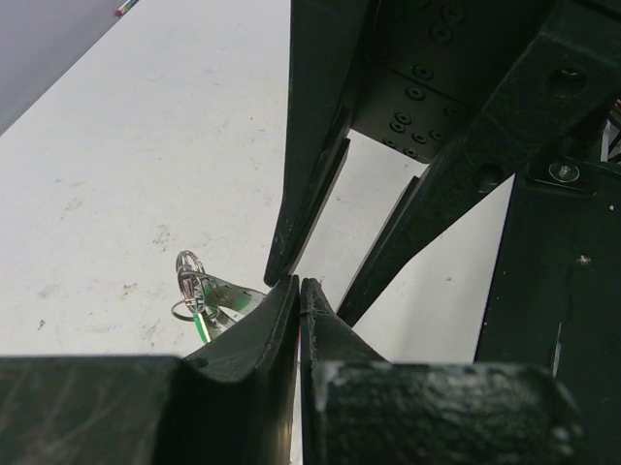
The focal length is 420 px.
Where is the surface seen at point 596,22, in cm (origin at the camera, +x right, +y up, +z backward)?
(6.1, 4.5, -8.9)

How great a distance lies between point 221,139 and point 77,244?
0.217 meters

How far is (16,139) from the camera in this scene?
615 millimetres

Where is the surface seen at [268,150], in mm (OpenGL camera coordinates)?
(-53, 103, -532)

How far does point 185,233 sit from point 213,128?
0.168 metres

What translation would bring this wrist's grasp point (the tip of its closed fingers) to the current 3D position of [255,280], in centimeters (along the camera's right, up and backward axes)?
(-5.3, -3.1, -28.6)

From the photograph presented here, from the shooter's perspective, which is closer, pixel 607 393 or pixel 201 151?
pixel 607 393

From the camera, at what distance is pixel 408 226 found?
135mm

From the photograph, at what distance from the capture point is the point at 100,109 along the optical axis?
624mm

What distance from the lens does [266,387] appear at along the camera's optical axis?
71mm

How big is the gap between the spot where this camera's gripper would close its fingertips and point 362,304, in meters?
0.024

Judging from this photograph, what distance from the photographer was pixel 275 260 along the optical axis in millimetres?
154

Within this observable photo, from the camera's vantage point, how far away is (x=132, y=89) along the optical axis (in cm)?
64.1

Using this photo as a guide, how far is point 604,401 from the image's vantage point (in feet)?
1.079

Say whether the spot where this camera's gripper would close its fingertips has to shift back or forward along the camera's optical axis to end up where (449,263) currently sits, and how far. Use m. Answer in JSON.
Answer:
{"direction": "forward", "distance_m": 0.267}

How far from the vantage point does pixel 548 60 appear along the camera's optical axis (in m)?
0.092

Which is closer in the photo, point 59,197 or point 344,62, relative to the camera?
point 344,62

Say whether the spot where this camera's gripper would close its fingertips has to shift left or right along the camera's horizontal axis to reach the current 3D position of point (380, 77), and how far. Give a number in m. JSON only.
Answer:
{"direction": "right", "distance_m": 0.026}

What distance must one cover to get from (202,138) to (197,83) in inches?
4.56

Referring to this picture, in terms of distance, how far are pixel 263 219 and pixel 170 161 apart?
0.166m

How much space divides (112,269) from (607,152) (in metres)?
0.572

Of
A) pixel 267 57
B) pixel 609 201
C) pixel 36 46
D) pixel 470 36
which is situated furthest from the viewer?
pixel 36 46

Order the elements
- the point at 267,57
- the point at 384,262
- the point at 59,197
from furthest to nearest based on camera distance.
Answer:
1. the point at 267,57
2. the point at 59,197
3. the point at 384,262

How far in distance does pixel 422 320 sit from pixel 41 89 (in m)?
0.696

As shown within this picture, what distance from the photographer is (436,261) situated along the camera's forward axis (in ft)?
1.375

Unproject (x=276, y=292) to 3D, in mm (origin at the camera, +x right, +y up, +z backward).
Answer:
(-10, -18, -124)

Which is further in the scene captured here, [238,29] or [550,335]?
[238,29]
